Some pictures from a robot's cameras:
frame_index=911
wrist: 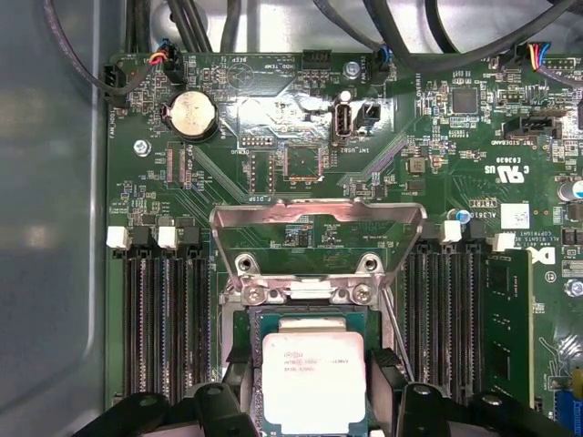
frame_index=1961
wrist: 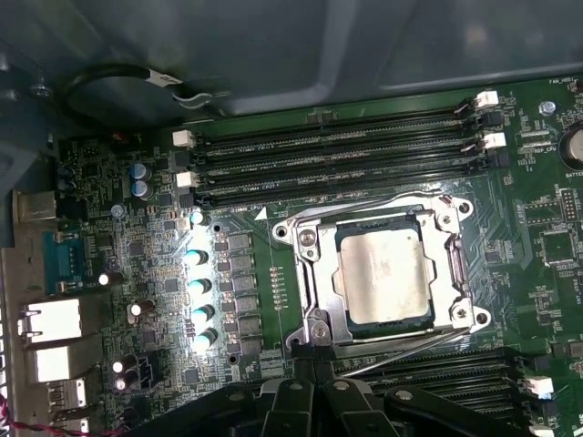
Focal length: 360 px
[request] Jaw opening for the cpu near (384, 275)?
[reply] Looks like 1.7 inches.
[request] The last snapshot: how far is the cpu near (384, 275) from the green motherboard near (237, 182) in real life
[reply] Just about 3.5 inches.
